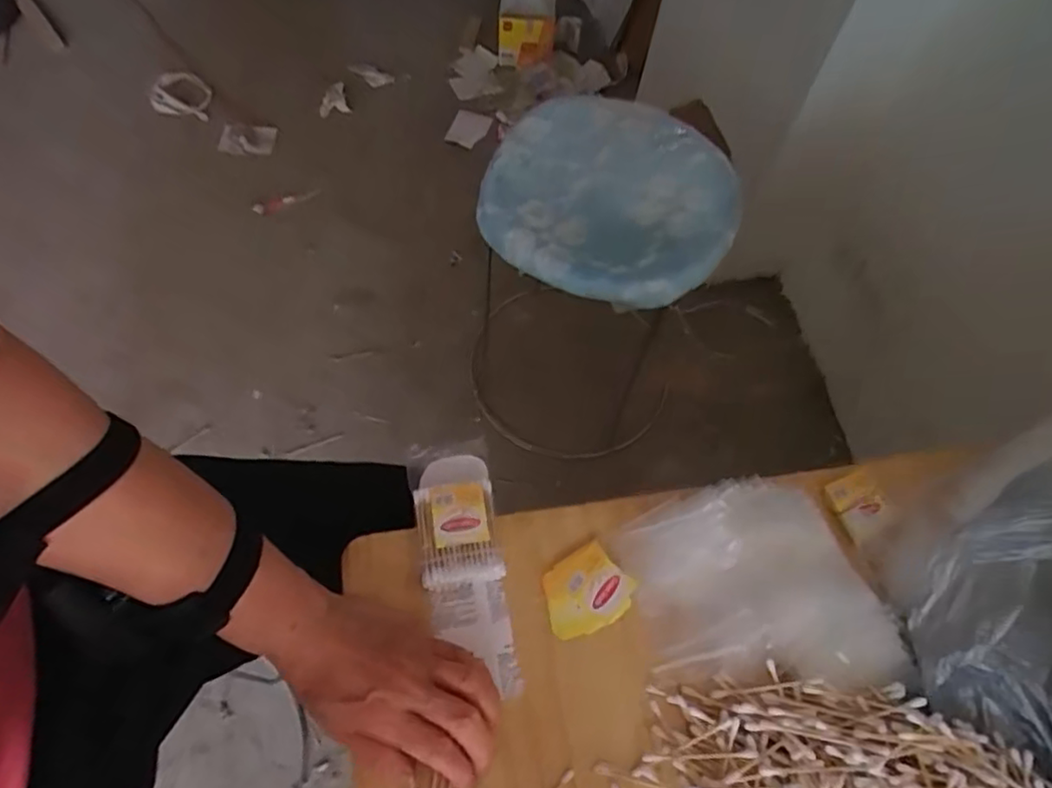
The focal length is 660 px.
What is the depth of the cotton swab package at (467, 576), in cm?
46.7
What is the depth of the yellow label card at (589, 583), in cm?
47.1
